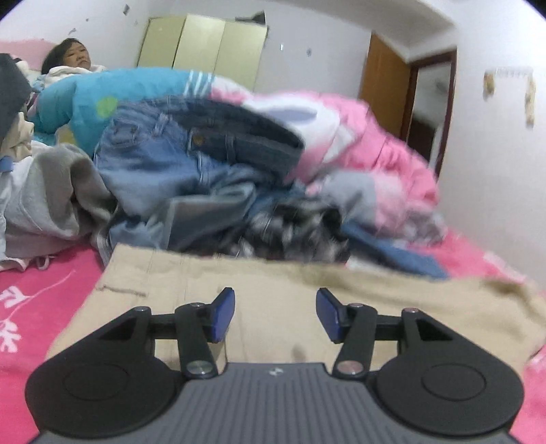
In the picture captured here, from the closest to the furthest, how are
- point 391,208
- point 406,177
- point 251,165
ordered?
1. point 251,165
2. point 391,208
3. point 406,177

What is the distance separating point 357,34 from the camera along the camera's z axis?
207.0 cm

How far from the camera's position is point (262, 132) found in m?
0.388

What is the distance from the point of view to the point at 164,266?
241 mm

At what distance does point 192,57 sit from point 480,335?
233.7cm

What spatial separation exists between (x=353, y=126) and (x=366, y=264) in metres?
0.408

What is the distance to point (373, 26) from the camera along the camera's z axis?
204.1 cm

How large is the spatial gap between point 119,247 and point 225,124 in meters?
0.263

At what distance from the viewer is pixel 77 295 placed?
203 millimetres

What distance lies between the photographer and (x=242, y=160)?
1.324 ft

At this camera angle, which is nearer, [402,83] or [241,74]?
[241,74]

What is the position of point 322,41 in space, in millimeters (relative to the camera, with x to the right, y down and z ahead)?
(512, -2020, 2078)

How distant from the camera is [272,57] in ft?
6.862

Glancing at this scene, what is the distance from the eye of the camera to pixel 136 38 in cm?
145.9

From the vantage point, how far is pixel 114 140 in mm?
320

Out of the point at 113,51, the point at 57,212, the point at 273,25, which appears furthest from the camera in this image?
the point at 273,25

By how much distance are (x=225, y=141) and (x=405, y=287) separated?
0.354 meters

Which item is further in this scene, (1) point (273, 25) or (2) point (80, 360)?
(1) point (273, 25)

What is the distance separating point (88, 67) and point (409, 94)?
303.5 cm

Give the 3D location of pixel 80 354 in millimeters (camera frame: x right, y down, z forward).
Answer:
(-59, 36, 55)

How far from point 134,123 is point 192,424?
40.9cm

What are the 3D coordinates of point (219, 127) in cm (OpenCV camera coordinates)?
(-9.0, -17.7, 38.9)

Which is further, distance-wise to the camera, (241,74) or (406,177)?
(241,74)
